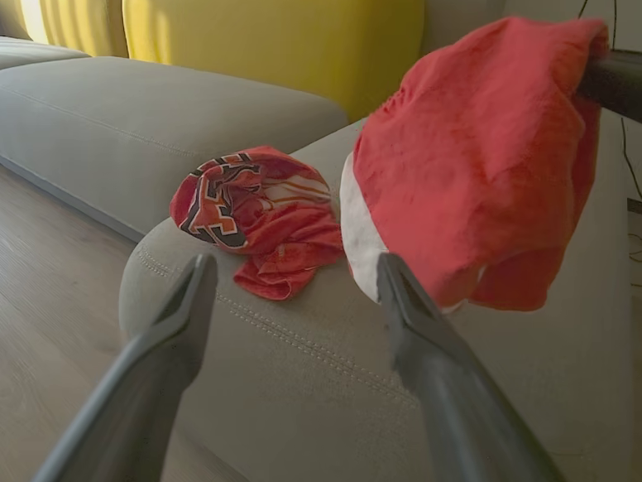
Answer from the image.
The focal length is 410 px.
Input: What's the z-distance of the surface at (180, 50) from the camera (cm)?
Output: 144.1 centimetres.
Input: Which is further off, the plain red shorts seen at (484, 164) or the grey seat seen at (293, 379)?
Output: The grey seat.
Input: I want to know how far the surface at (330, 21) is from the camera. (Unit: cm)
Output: 108.0 centimetres.
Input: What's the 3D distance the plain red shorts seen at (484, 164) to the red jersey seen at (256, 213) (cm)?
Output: 30.0 centimetres.
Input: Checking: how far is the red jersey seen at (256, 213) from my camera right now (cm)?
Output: 43.7 centimetres.
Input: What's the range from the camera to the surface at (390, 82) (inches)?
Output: 46.6 inches.
